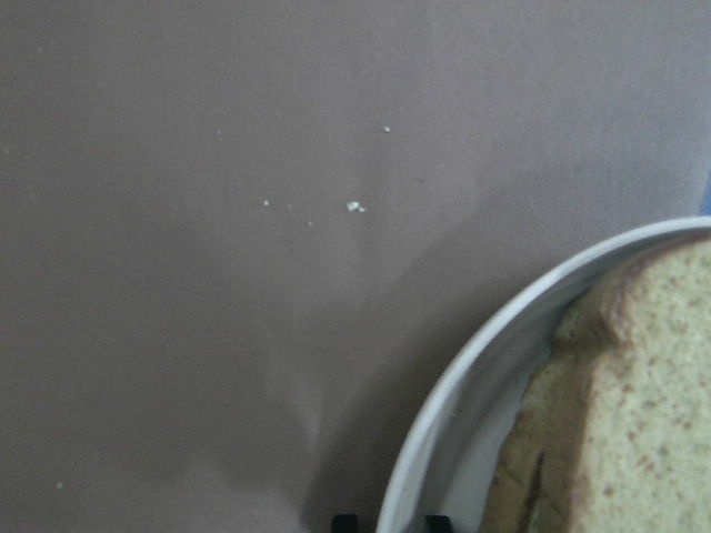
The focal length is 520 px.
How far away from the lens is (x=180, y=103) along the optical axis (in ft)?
0.442

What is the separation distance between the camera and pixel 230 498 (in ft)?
0.487

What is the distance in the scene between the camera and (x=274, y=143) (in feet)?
0.464

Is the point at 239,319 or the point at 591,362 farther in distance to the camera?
the point at 239,319

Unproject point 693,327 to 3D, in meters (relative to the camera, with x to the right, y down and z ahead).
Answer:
(0.079, 0.014, 0.121)

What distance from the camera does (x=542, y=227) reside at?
0.162m

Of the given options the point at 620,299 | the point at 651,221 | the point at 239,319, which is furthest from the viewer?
the point at 651,221

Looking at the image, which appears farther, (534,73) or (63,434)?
(534,73)

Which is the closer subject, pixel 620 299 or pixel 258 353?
pixel 620 299

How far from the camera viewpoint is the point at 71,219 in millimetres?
132

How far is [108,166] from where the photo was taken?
0.132 m

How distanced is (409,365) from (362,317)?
2.1 centimetres

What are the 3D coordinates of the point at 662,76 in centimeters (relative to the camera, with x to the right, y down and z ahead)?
(10.0, -6.3, 16.7)

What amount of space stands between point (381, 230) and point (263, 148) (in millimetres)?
40

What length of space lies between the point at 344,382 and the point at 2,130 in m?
0.111

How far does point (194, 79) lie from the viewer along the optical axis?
0.135m

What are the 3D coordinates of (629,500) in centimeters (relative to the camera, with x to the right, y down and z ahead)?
(6.0, 5.1, 11.4)

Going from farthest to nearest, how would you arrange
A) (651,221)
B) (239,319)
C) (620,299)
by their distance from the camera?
(651,221), (239,319), (620,299)

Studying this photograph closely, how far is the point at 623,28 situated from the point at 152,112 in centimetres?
14.4

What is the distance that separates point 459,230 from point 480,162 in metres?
0.021

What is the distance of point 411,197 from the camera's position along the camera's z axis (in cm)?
15.2

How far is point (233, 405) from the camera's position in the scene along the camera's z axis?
0.146 meters

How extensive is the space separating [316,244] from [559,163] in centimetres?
8.1
